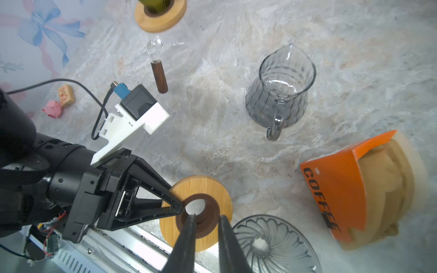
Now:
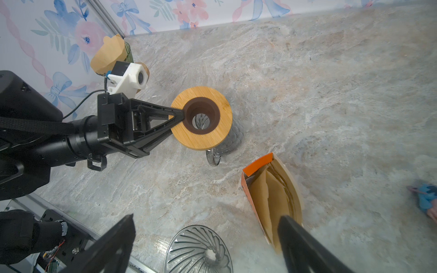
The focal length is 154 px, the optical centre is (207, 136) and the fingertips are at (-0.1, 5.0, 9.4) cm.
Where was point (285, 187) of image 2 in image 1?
[403, 179]
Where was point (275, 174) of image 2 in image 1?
[392, 160]
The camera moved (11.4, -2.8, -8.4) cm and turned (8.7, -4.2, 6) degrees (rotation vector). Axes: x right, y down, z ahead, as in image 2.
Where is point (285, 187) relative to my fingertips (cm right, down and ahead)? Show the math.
Match in image 1: (403, 179)
Lens distortion: small
With the camera's turn undone = (403, 179) rotated by (-8.7, 4.2, -6) degrees = (452, 187)
Disparity in x = 452 − 285 = 167 px
Pixels from centre = 452 − 207 = 245 px
Depth = (focal length × move right − pixels from centre × move ahead) / disparity = (154 × 11.4 − 245 × (-8.4)) / 167 = (1755.6 − (-2058)) / 167 = 3813.6 / 167 = 22.8 cm
Right of the camera ≈ 11.7 cm
Down from the camera ≈ 7.2 cm
From the fingertips = (right, down, depth) − fingertips = (11.7, 7.2, 22.8) − (-0.1, 5.0, 9.4) = (11.8, 2.2, 13.4) cm
Is that point where the fingertips would close? no
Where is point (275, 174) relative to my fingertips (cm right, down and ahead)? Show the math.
Match in image 1: (392, 160)
Lens distortion: small
With the camera's turn undone = (392, 160) rotated by (-8.7, 4.2, -6) degrees = (431, 165)
Disparity in x = 431 − 275 = 156 px
Pixels from centre = 431 − 207 = 224 px
Depth = (focal length × move right − pixels from centre × move ahead) / disparity = (154 × 11.4 − 224 × (-8.4)) / 156 = (1755.6 − (-1881.6)) / 156 = 3637.2 / 156 = 23.3 cm
Right of the camera ≈ 10.4 cm
Down from the camera ≈ 5.5 cm
From the fingertips = (right, down, depth) − fingertips = (10.4, 5.5, 23.3) − (-0.1, 5.0, 9.4) = (10.5, 0.5, 13.9) cm
Is that point where the fingertips would close? no
